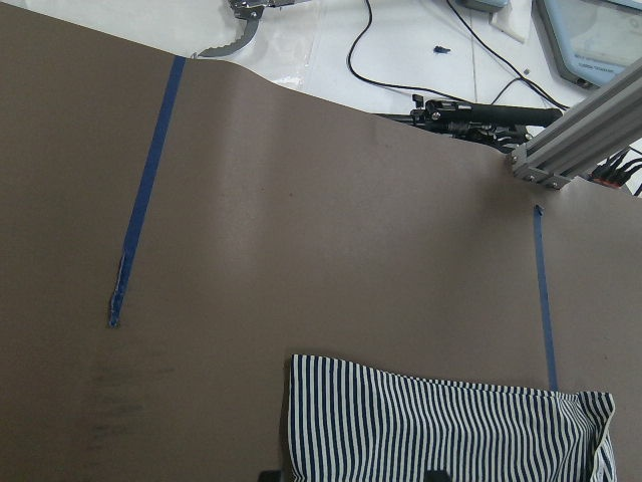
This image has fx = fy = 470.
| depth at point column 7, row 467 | 0.289m |
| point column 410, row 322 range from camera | 0.420m |
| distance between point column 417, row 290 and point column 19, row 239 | 0.326m |
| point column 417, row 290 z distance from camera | 0.434m |
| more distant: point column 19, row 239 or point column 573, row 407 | point column 573, row 407 |
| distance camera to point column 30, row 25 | 0.397m |
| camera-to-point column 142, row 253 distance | 0.362m |
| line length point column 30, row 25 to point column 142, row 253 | 0.227m |
